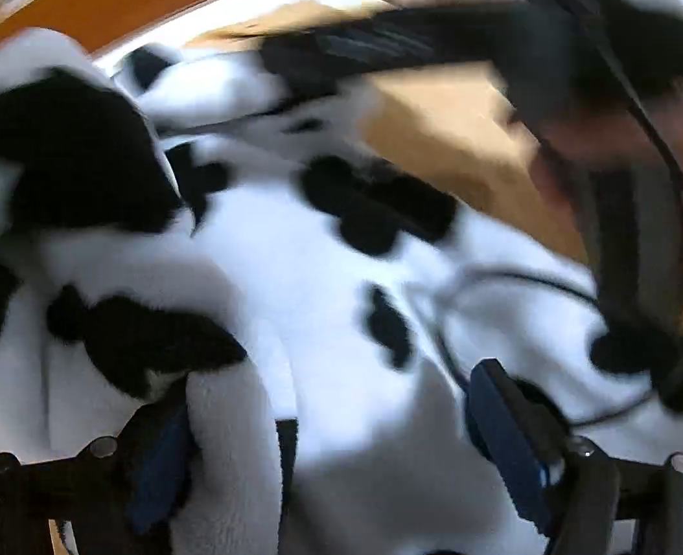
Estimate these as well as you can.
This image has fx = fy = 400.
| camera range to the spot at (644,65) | 6.7 centimeters. |
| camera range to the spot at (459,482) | 11.5 centimeters. |
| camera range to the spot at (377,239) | 16.8 centimeters. |
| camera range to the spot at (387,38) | 9.9 centimeters. |
